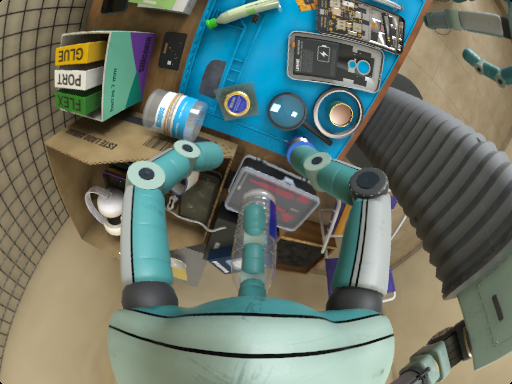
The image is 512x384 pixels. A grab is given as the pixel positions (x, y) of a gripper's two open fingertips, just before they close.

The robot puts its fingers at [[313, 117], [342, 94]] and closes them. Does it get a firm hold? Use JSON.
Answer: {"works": false, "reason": "slips"}

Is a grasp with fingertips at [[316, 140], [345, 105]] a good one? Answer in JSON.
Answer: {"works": false, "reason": "finger_hits_object"}

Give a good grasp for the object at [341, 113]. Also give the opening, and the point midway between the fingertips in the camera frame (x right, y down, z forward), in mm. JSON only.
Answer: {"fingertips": [[327, 126], [350, 99]], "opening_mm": 59, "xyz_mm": [134, -127, 272]}

